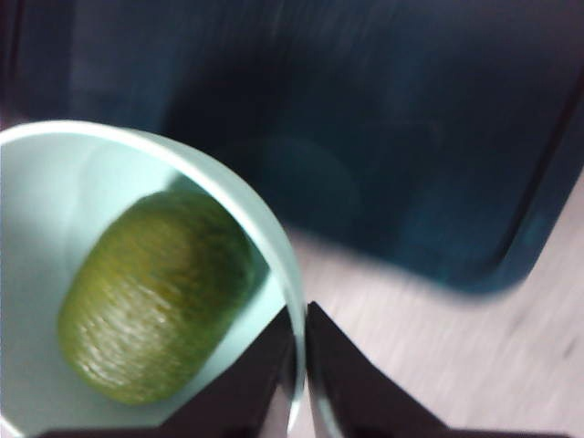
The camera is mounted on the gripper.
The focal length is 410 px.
Pixel x=109, y=321 lies at roughly 11.9 centimetres from the camera.
The camera is separated from pixel x=511, y=251 by 17.0 centimetres.
Judging by eye, pixel x=362, y=130 is 17.4 centimetres from the camera.
From where the picture was taken, pixel x=161, y=21 is about 18.3 centimetres away.
From the lens, pixel x=539, y=311 is about 17.8 centimetres away.
The estimated depth of pixel x=334, y=101 from the camera is 17.4 centimetres.
